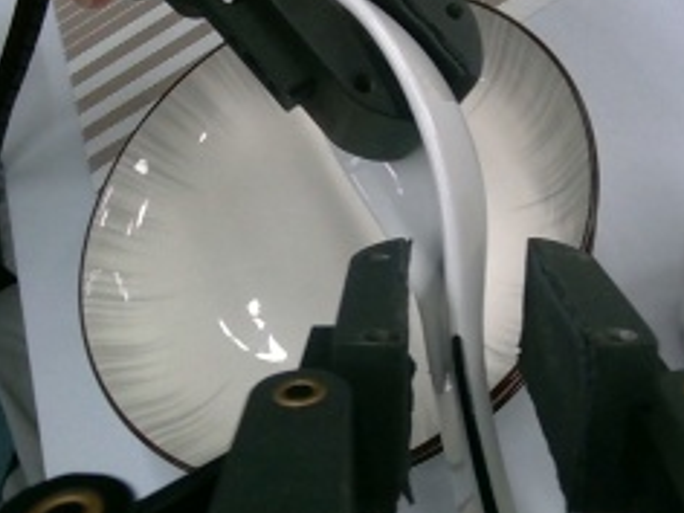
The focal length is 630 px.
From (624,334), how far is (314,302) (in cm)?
16.1

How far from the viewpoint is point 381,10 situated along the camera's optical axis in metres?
0.108

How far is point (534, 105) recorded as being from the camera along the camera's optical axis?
0.664 feet

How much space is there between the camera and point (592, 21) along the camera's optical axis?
242mm

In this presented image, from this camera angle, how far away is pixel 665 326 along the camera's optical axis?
0.604 ft

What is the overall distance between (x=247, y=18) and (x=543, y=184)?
0.395 feet

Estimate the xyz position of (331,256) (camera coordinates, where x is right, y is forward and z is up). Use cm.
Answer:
(-0.3, 23.1, 0.0)

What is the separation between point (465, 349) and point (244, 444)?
1.41 inches

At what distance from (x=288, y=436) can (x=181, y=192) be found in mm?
210

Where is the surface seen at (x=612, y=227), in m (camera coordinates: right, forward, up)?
(0.092, 0.204, 0.010)

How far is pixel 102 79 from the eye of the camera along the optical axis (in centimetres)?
35.1

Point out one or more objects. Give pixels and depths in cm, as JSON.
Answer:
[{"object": "large plate", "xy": [195, 285], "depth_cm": 24.5}, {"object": "spoon", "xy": [450, 198], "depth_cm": 9.0}]

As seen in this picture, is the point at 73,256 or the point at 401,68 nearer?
the point at 401,68

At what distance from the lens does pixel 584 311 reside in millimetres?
77

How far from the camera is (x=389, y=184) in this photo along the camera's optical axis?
114mm

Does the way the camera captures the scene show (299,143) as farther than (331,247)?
Yes

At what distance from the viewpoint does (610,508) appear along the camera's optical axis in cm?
7.5

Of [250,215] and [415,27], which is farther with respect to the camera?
[250,215]
